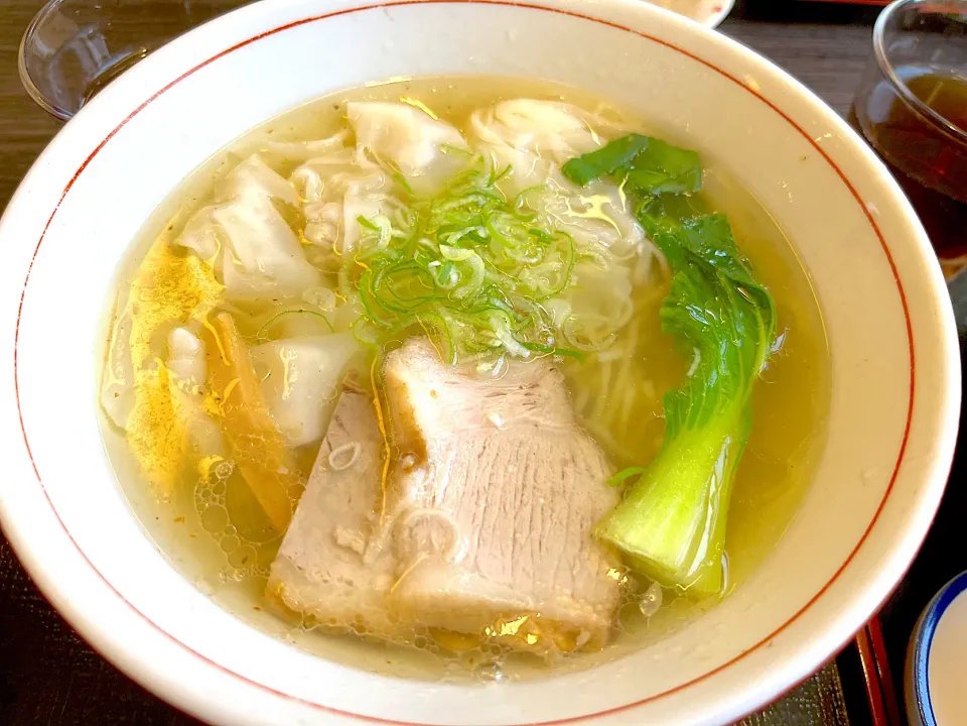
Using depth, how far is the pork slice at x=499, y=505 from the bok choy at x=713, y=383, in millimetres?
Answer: 58 millimetres
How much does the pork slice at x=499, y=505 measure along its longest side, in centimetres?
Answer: 7.6 centimetres
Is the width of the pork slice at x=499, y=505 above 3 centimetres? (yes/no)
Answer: yes
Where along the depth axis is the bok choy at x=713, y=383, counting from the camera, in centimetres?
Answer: 22.0 centimetres
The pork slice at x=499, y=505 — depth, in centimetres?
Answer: 21.4 centimetres
